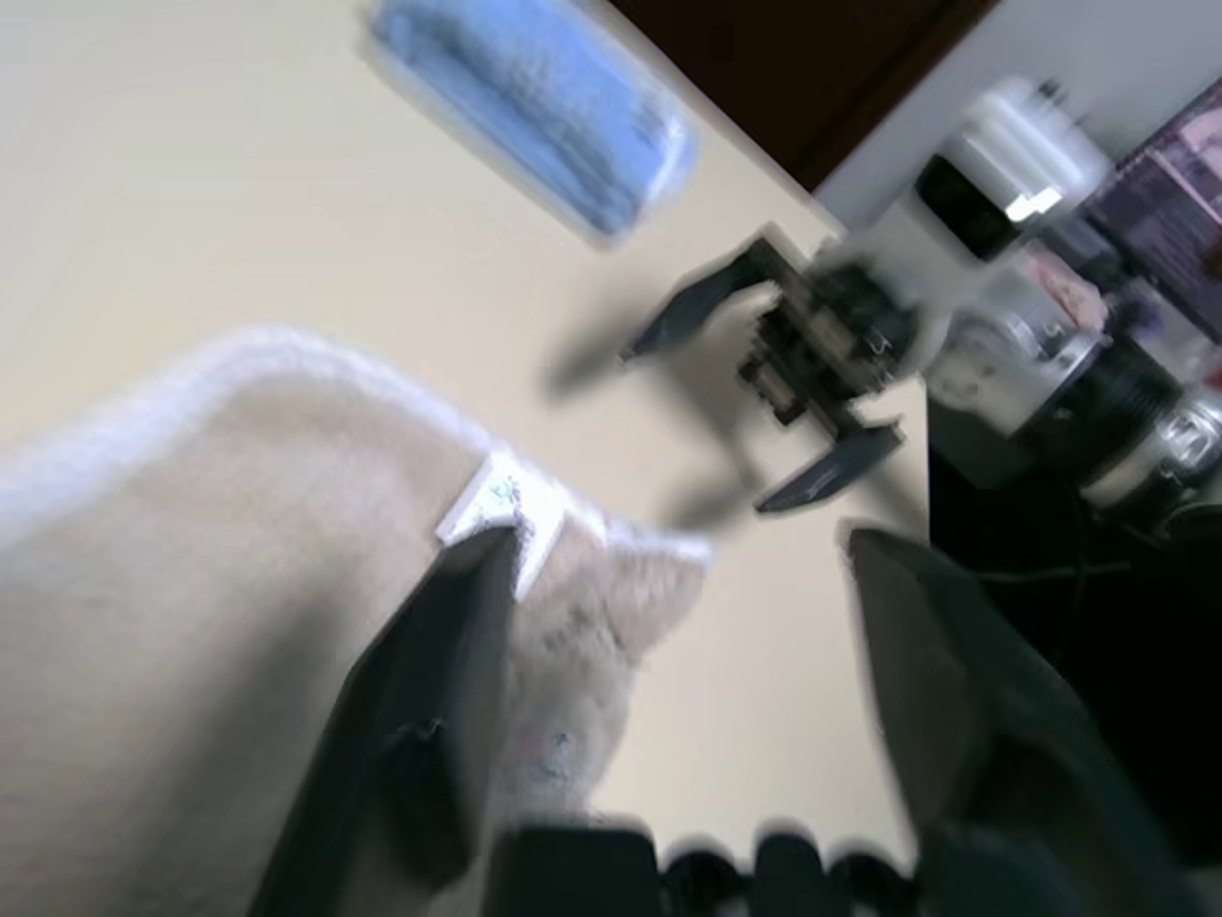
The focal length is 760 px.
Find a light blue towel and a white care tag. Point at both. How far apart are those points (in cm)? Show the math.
Light blue towel: pixel (524, 67), depth ≈ 37.6 cm
White care tag: pixel (510, 495), depth ≈ 27.3 cm
Difference in the image plane ≈ 21.0 cm
Depth difference = 37.6 - 27.3 = 10.3 cm
Distance = sqrt(difference in the image plane^2 + depth difference^2) = sqrt(21.0^2 + 10.3^2) = 23.4 cm
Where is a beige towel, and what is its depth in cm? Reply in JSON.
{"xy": [210, 543], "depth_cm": 19.9}
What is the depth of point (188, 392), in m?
0.22
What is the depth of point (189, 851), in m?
0.16
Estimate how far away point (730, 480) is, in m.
0.37
